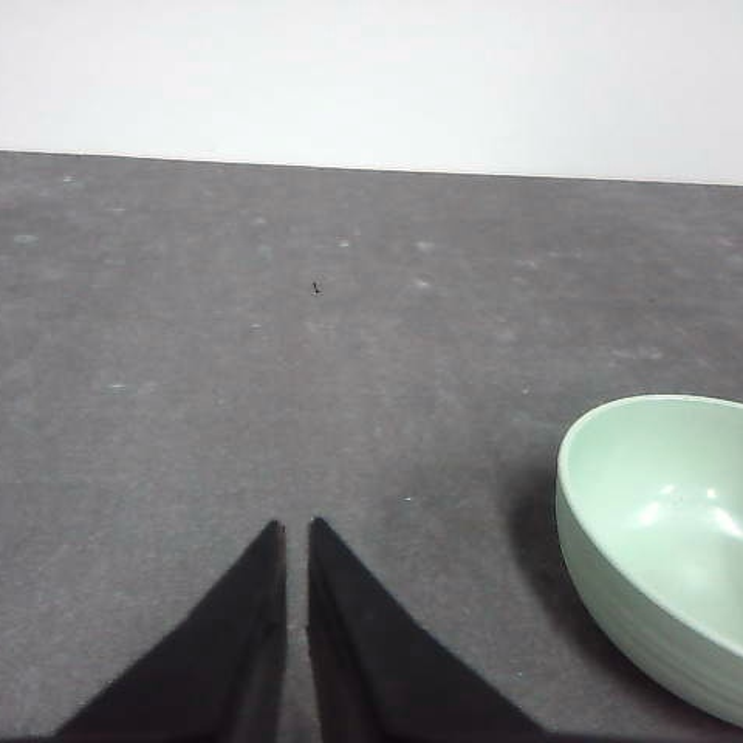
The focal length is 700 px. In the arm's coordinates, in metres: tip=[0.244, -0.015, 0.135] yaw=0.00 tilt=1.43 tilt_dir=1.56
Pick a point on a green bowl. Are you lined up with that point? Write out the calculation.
Green bowl: at (681, 542)
Going straight down, the gripper lands: below the picture
Error right in the picture ≈ 0.159 m
Error up in the picture ≈ 0.123 m
Picture right, in the arm's axes = (cos(yaw), sin(yaw)) = (cos(0.00), sin(0.00)) = (1.000, 0.000)
Picture up, in the arm's axes = (-sin(yaw), cos(yaw)) = (0.000, 1.000)
Move = error right × picture right + error up × picture up = 0.159 × (1.000, 0.000) + 0.123 × (0.000, 1.000) = (0.159, 0.123) m
New position = tip + move = (0.244, -0.015) + (0.159, 0.123) = (0.403, 0.108) m
Distance to move = √(0.159² + 0.123²) = 0.201 m
Lined up (within 0.02 m)? 0.201 ≥ 0.02, so no
